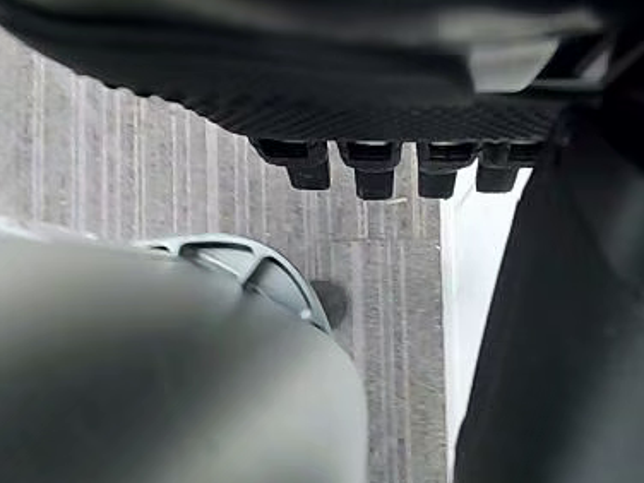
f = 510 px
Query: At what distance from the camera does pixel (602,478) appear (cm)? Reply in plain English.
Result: The image puts pixel (602,478) at a depth of 4.3 cm.
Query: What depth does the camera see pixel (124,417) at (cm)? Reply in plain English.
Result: Looking through the camera, pixel (124,417) is about 12.8 cm away.
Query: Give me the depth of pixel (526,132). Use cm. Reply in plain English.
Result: Pixel (526,132) sits 6.9 cm from the camera.
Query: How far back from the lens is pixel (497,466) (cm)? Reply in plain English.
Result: From the lens, pixel (497,466) is about 5.8 cm away.
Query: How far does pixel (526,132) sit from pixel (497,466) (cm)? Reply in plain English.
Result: The actual distance between pixel (497,466) and pixel (526,132) is close to 4.5 cm.
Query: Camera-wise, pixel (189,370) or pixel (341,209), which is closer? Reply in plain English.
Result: The nearer to the camera, of pixel (189,370) and pixel (341,209), is pixel (189,370).
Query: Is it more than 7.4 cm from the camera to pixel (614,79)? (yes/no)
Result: no
